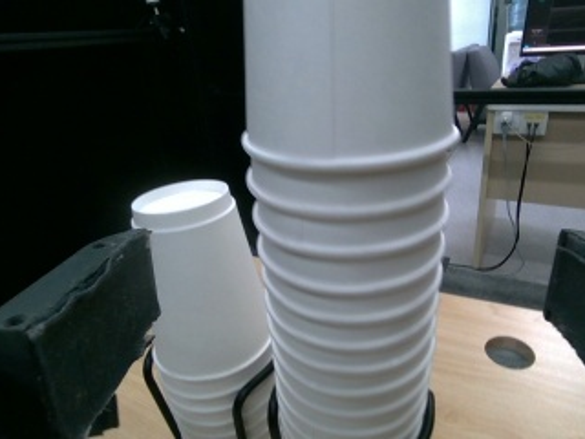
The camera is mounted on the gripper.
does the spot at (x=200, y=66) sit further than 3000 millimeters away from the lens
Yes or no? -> No
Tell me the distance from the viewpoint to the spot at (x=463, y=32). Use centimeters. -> 421 centimeters
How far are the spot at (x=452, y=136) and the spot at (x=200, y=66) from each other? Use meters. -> 1.35 meters
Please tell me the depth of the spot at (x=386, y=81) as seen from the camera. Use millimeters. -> 127 millimeters
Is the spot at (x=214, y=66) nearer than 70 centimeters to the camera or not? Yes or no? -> No
